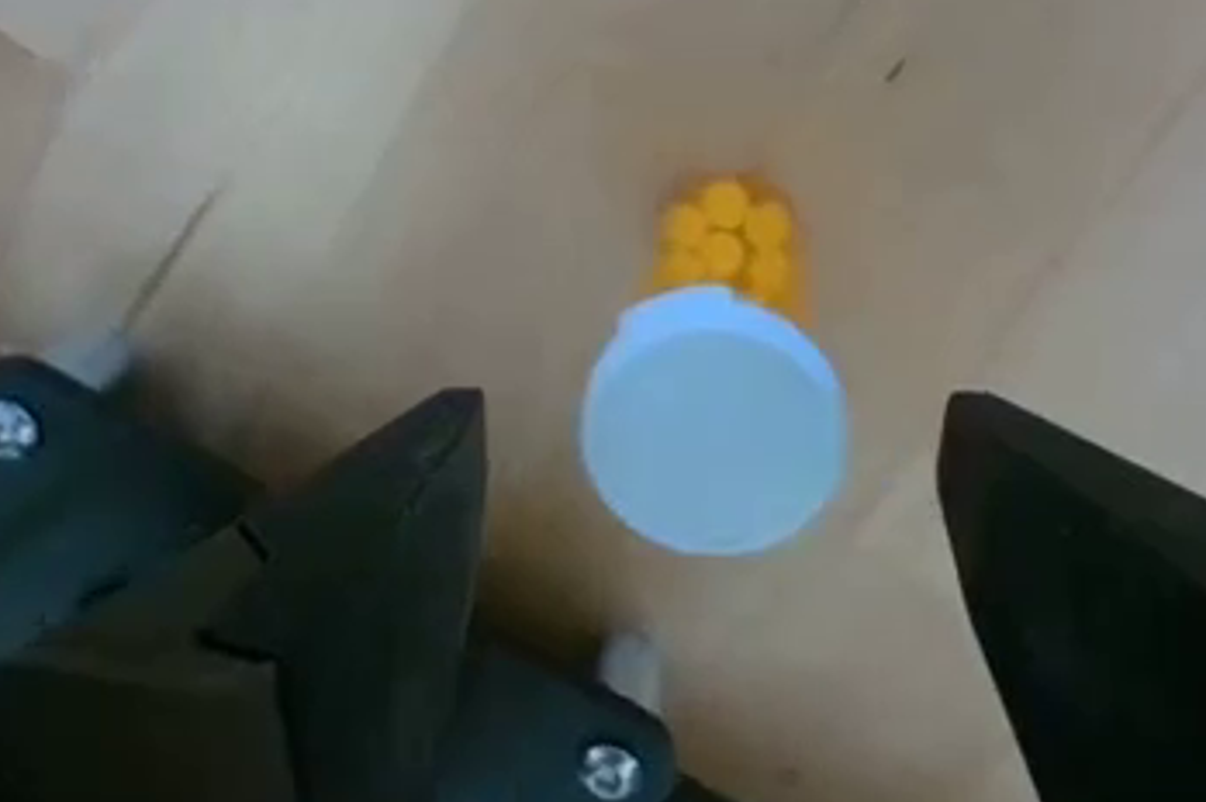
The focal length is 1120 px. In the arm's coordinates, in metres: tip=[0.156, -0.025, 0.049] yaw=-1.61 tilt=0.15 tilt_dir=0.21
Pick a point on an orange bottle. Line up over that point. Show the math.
Orange bottle: pixel (713, 409)
Spot straight below the gripper: (708, 446)
Gap right in the picture ≈ 0.000 m
Gap up in the picture ≈ 0.004 m
Picture right, in the arm's axes = (cos(yaw), sin(yaw)) = (cos(-1.61), sin(-1.61)) = (-0.039, -0.999)
Picture up, in the arm's axes = (-sin(yaw), cos(yaw)) = (0.999, -0.039)
Move = gap right × picture right + gap up × picture up = 0.000 × (-0.039, -0.999) + 0.004 × (0.999, -0.039) = (0.004, 0.000) m
New position = tip + move = (0.156, -0.025) + (0.004, 0.000) = (0.160, -0.025) m
Length of the move = √(0.004² + 0.000²) = 0.004 m
Lined up to begin with (within 0.02 m)? 0.004 < 0.02, so yes
